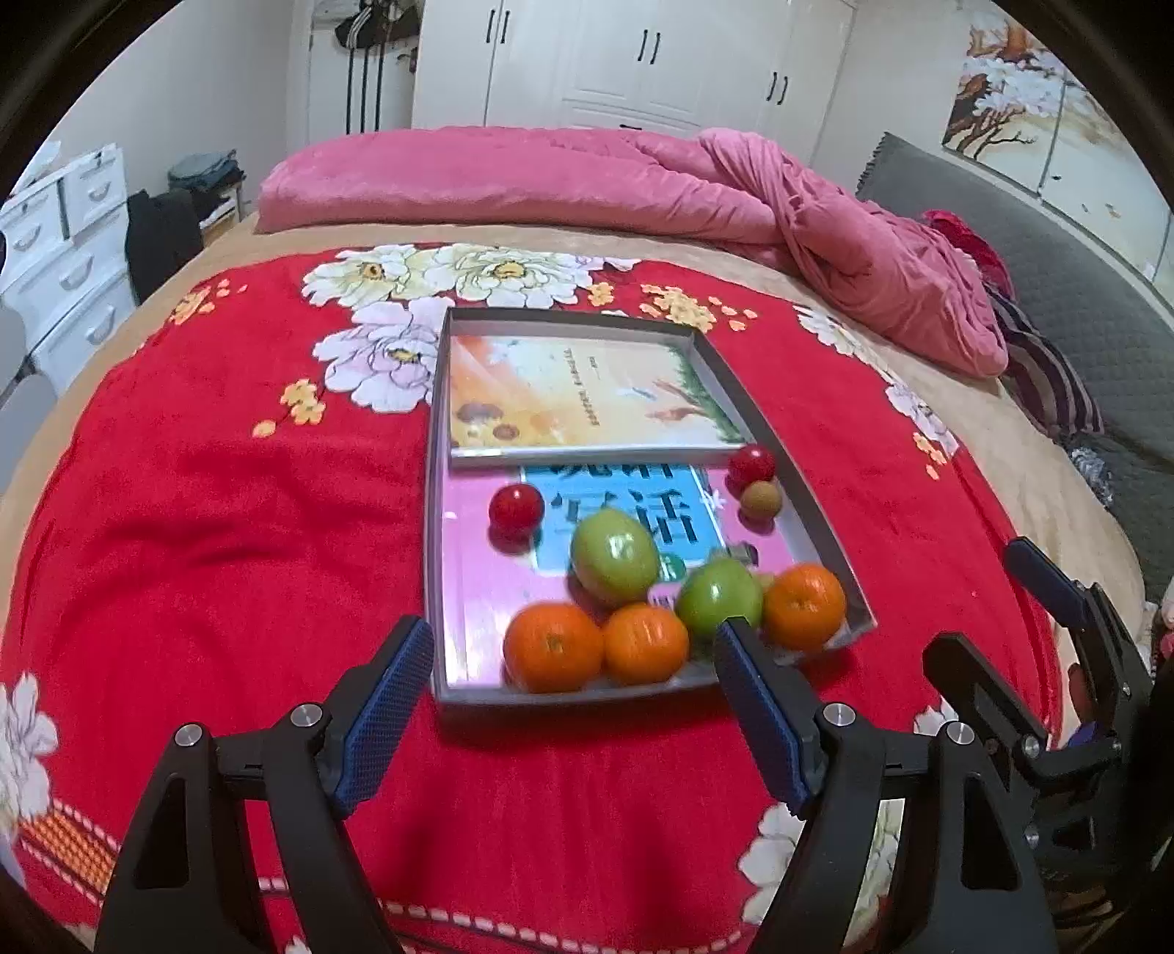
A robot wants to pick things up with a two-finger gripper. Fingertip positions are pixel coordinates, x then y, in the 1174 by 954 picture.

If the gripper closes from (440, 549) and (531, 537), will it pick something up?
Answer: No

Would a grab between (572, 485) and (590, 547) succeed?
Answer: No

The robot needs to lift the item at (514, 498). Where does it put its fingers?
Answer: [[475, 524], [554, 510]]

